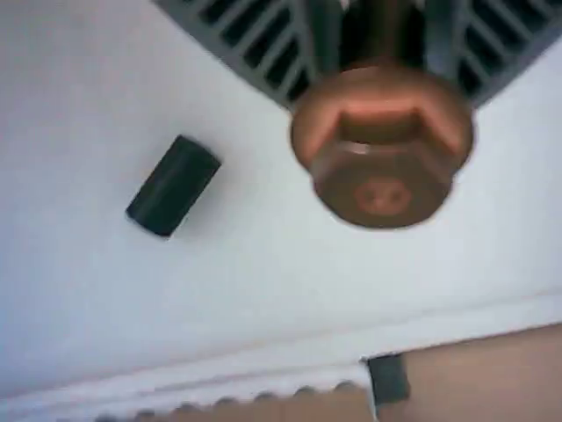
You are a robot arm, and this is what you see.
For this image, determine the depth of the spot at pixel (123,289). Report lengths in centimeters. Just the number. 29.4
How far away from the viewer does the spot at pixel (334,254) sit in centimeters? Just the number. 29.4
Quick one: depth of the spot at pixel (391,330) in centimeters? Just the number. 28.8
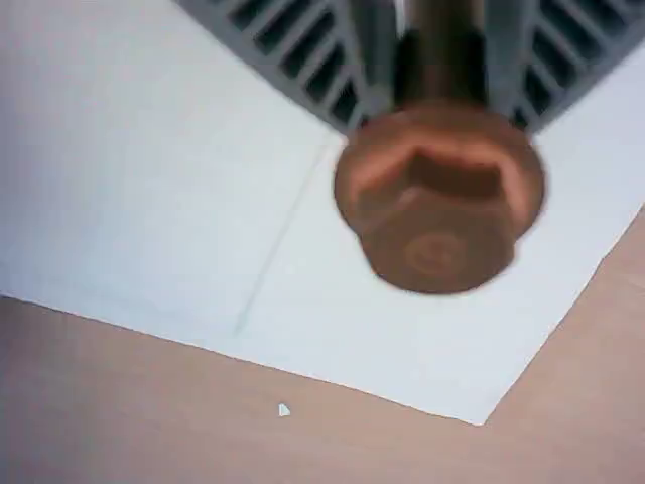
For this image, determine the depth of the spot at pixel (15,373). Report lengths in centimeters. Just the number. 31.8
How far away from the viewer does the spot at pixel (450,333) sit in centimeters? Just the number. 33.3
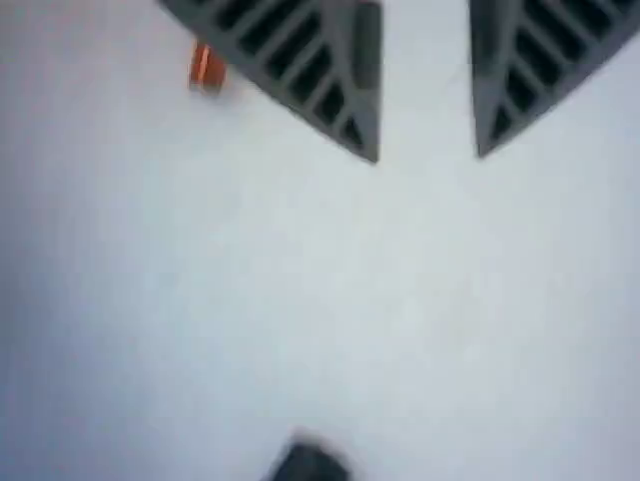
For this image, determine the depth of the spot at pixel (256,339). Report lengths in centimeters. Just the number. 25.6
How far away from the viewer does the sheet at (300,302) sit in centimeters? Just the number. 25.5
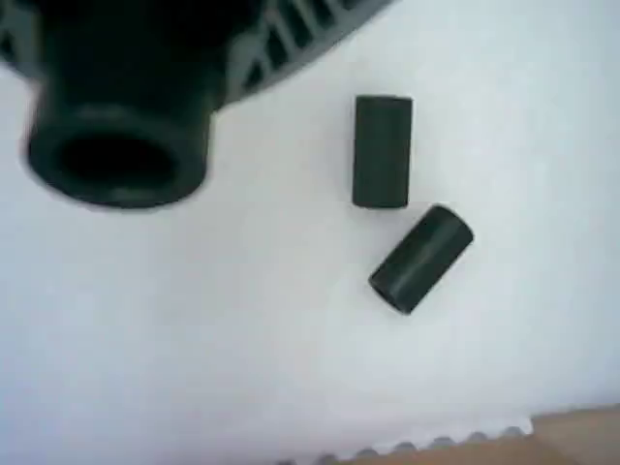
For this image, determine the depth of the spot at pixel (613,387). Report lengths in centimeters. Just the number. 22.3
